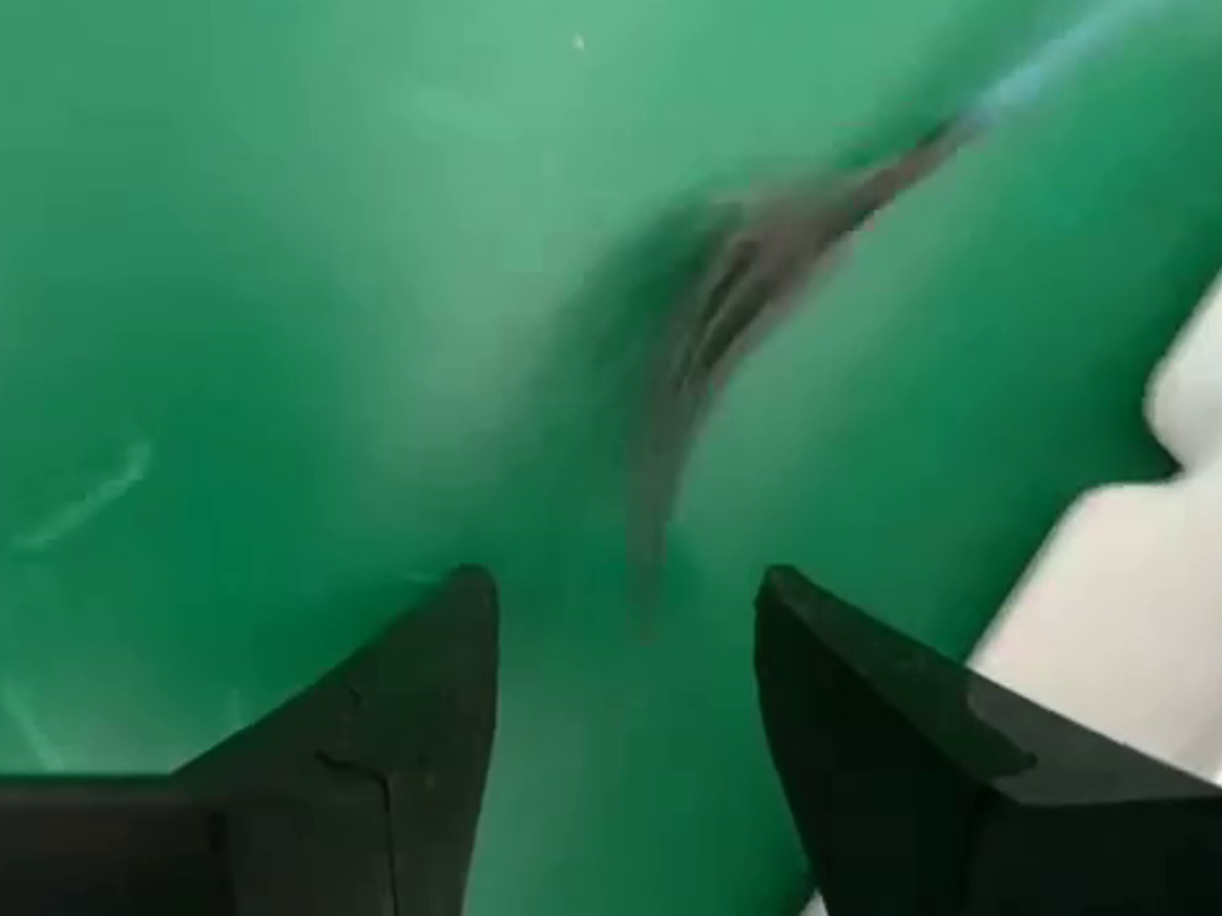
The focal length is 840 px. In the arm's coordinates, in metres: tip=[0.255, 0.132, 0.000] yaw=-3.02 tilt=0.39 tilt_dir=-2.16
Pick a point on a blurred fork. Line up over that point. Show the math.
Blurred fork: at (751, 268)
Going straight down, the gripper lands at: (613, 586)
Offset right in the picture ~ 0.019 m
Offset up in the picture ~ 0.044 m
Picture right, in the arm's axes = (cos(yaw), sin(yaw)) = (cos(-3.02), sin(-3.02)) = (-0.993, -0.121)
Picture up, in the arm's axes = (-sin(yaw), cos(yaw)) = (0.121, -0.993)
Move = offset right * picture right + offset up * picture up = 0.019 * (-0.993, -0.121) + 0.044 * (0.121, -0.993) = (-0.014, -0.046) m
New position = tip + move = (0.255, 0.132) + (-0.014, -0.046) = (0.241, 0.086) m
Length of the move = sqrt((-0.014)**2 + (-0.046)**2) = 0.048 m
Lined up to begin with (within 0.02 m)? 0.048 >= 0.02, so no
